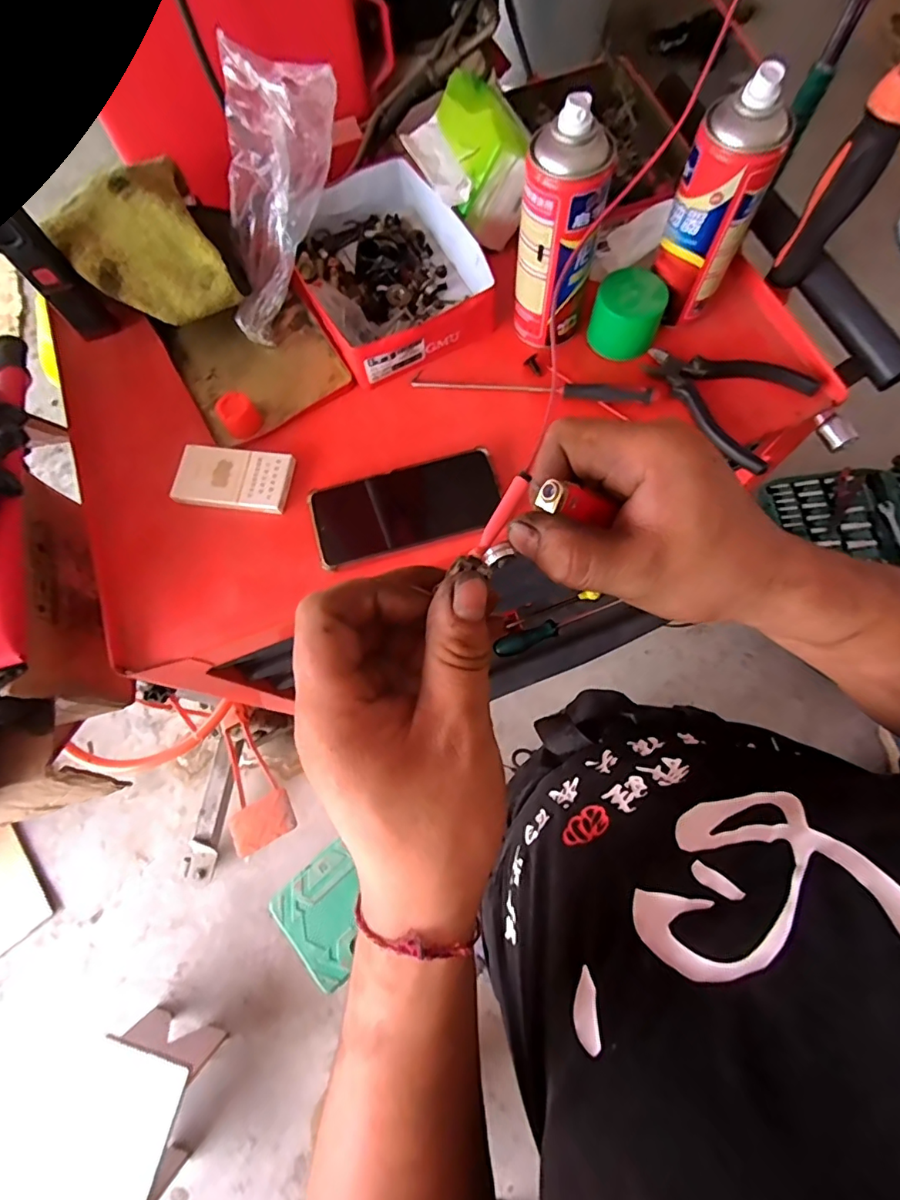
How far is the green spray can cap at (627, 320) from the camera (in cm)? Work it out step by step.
Edges: (644, 267), (609, 360)
Physical size parallel to the image plane ≈ 9.4 cm
Size in the image = √((644 - 609)² + (360 - 267)²) = 99 px
Focal length ≈ 510 px
Depth = focal length · physical size / size in the image = 510 · 9.4 / 99 = 48.4 cm
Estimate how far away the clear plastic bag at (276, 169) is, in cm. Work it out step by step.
Edges: (248, 49), (267, 346)
Physical size parallel to the image plane ≈ 27.1 cm
Size in the image = √((267 - 248)² + (346 - 49)²) = 298 px
Depth = focal length · physical size / size in the image = 510 · 27.1 / 298 = 46.4 cm
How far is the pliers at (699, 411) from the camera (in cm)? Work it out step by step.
Edges: (645, 368), (820, 386)
Physical size parallel to the image plane ≈ 16.2 cm
Size in the image = √((820 - 645)² + (386 - 368)²) = 176 px
Depth = focal length · physical size / size in the image = 510 · 16.2 / 176 = 46.9 cm
